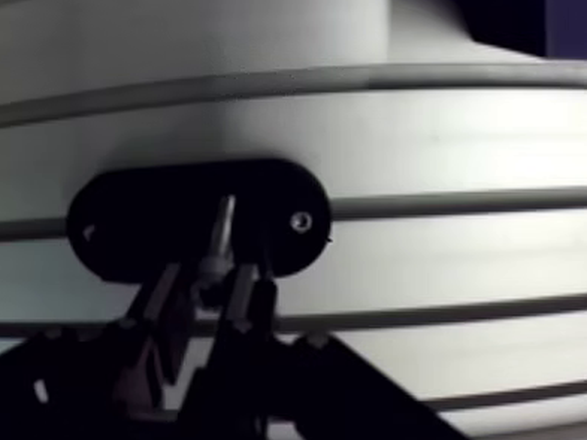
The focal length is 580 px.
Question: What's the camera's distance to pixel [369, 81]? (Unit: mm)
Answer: Roughly 209 mm.

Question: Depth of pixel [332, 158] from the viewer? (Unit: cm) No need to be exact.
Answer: Roughly 21 cm.

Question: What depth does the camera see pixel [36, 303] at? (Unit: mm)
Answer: Roughly 240 mm.

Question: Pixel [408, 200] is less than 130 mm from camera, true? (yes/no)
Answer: No.

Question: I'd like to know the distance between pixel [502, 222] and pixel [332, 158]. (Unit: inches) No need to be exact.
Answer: Roughly 3 in.

